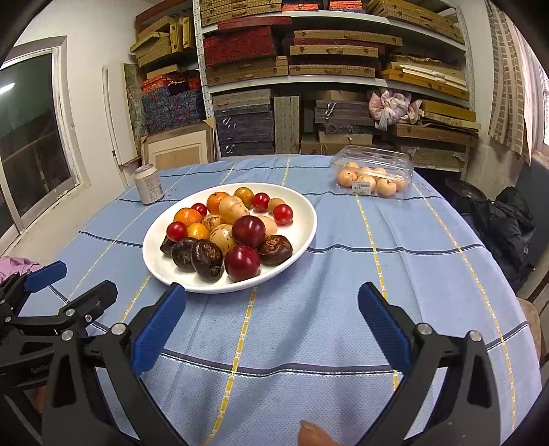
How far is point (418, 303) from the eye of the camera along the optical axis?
18.4 centimetres

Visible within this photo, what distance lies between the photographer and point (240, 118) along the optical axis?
1.256m

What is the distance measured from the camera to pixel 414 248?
0.837 feet

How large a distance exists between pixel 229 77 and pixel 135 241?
3.966 ft

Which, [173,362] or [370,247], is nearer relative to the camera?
[173,362]

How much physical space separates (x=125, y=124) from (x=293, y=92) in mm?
1252

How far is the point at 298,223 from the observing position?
0.312 metres

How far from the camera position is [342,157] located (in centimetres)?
40.1

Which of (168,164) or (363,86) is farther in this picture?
(168,164)

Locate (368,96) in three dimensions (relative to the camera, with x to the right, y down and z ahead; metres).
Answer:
(0.629, -0.835, 1.068)

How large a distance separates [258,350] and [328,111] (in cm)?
131.9

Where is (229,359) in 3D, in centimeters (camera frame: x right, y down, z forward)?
(-3.9, 12.6, 16.7)

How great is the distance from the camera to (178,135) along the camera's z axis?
126.2 centimetres

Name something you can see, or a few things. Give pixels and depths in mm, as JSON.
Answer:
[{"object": "clamshell box", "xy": [374, 175], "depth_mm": 392}, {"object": "plate", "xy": [302, 223], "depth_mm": 306}, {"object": "can", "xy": [148, 185], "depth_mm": 440}]

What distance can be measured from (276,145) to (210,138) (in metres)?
0.441

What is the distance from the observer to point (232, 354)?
0.171 metres

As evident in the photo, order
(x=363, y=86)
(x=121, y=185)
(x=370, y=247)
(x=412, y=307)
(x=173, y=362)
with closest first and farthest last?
(x=173, y=362), (x=412, y=307), (x=370, y=247), (x=363, y=86), (x=121, y=185)

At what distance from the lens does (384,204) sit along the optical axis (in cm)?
35.9
